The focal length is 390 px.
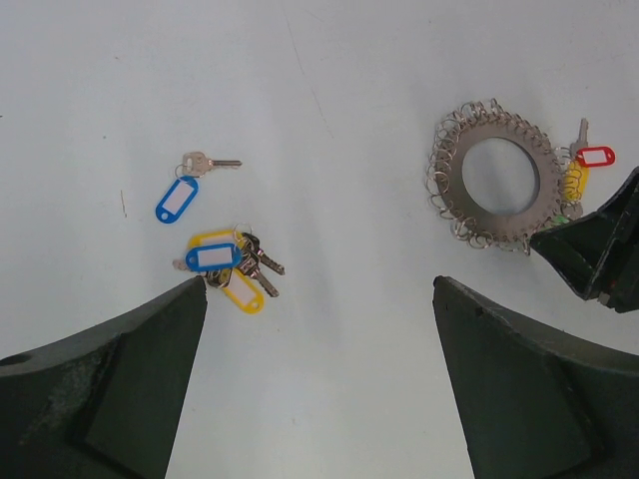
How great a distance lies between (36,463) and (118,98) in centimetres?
37.7

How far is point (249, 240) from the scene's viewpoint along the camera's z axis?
0.356 meters

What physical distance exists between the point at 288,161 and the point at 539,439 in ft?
1.087

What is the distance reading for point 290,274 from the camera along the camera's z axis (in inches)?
14.12

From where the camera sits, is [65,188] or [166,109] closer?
[65,188]

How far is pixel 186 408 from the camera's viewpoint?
1.079ft

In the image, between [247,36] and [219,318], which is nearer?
[219,318]

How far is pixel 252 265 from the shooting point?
13.89 inches

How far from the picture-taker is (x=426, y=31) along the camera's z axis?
42.4 cm

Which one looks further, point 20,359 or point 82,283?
point 82,283

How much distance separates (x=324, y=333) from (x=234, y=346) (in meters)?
0.081

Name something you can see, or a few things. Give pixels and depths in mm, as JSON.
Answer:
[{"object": "loose keys", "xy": [226, 272], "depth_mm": 346}, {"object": "counter", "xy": [349, 60], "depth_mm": 406}]

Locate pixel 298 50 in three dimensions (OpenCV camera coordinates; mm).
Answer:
(-26, -199, 400)

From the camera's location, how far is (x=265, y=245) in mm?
360

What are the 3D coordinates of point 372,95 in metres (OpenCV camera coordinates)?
(0.052, -0.152, 0.402)

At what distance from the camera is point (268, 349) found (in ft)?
1.131

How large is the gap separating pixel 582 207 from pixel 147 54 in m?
0.473

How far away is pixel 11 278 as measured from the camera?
328 millimetres
